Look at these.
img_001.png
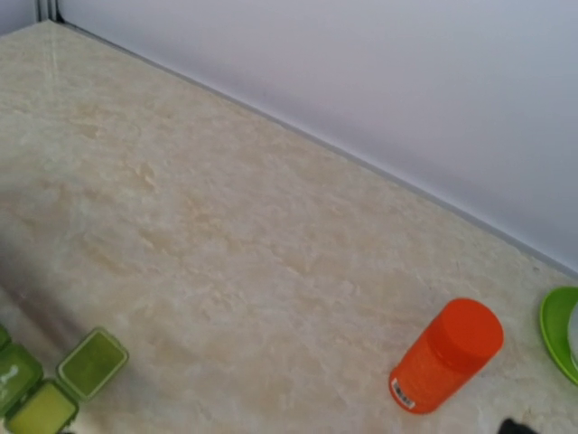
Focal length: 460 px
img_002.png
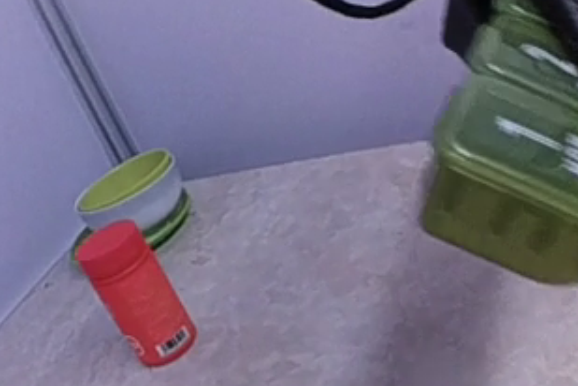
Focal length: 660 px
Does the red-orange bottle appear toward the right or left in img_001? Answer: right
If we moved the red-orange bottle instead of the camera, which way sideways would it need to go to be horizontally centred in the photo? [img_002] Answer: right
